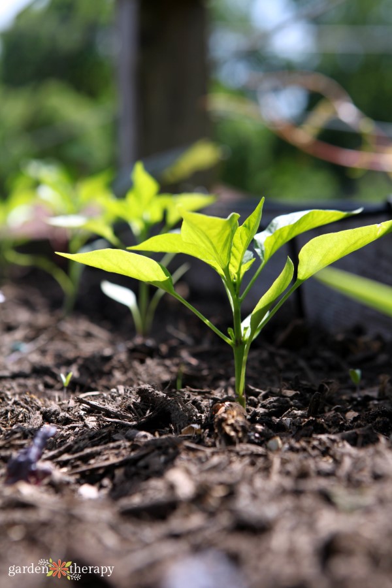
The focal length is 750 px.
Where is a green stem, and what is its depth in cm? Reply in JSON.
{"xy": [240, 370], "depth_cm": 33.2}
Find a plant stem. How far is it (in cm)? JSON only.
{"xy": [202, 318], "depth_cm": 32.5}
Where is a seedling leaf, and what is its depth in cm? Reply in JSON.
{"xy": [127, 266], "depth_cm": 31.2}
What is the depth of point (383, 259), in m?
0.45
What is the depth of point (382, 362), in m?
0.42
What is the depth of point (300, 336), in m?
0.45
